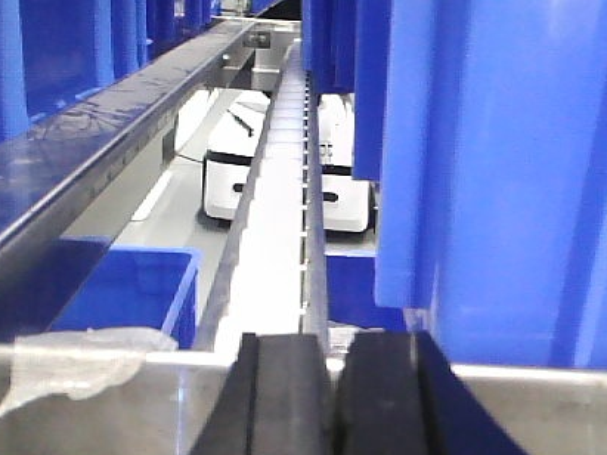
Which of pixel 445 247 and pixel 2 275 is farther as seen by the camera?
pixel 2 275

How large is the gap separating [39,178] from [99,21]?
22.4cm

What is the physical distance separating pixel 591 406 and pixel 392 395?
119 millimetres

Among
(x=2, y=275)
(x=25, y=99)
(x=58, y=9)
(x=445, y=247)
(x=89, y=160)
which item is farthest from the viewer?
(x=58, y=9)

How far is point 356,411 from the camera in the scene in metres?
0.093

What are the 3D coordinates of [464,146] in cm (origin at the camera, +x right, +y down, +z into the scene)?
(3.8, -1.9, 17.7)

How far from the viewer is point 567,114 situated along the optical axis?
171mm

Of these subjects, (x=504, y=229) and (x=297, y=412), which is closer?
(x=297, y=412)

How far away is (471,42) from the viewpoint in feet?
0.553

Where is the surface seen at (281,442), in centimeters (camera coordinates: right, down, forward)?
(-0.2, 2.4, 8.6)

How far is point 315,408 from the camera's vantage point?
3.63 inches

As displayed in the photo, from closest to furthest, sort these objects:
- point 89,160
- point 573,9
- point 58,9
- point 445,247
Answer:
1. point 573,9
2. point 445,247
3. point 89,160
4. point 58,9

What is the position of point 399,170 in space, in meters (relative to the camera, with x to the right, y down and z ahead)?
(0.027, -0.016, 0.209)

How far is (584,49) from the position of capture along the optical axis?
0.546 ft

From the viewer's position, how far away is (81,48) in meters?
0.452

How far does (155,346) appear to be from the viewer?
20.0cm

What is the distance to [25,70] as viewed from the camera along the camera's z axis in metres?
0.363

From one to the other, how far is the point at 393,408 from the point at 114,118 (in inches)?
11.50

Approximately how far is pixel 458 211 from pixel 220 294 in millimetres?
95

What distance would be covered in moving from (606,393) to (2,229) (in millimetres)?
179

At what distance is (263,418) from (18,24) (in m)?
0.284

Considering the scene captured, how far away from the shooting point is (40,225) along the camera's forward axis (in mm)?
254
